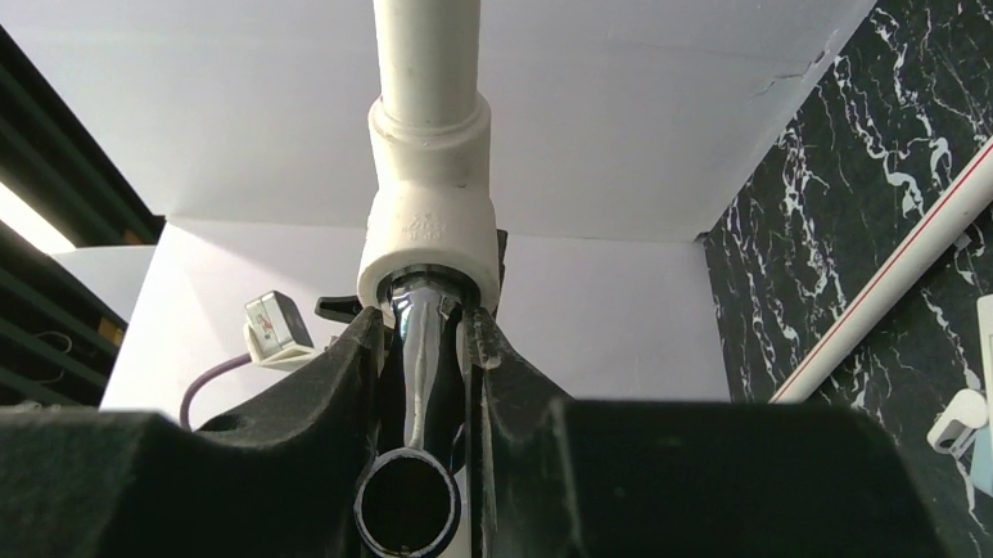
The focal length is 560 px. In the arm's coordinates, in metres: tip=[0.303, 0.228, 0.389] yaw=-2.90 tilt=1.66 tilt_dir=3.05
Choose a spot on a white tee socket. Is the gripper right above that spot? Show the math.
White tee socket: at (429, 216)
Spot straight below the gripper: right of the image
Error right in the image ≈ 0.005 m (measured parallel to the ground, though from here the point appears left of the landing spot)
Error up in the image ≈ -0.029 m
Image right, in the arm's axes = (cos(yaw), sin(yaw)) = (cos(-2.90), sin(-2.90)) = (-0.971, -0.239)
Image up, in the arm's axes = (-sin(yaw), cos(yaw)) = (0.239, -0.971)
Move = error right × image right + error up × image up = 0.005 × (-0.971, -0.239) + (-0.029) × (0.239, -0.971) = (-0.012, 0.027) m
New position = tip + move = (0.303, 0.228) + (-0.012, 0.027) = (0.291, 0.255) m
Length of the move = √((-0.012)² + 0.027²) = 0.030 m
Lined up (within 0.02 m)? 0.030 ≥ 0.02, so no
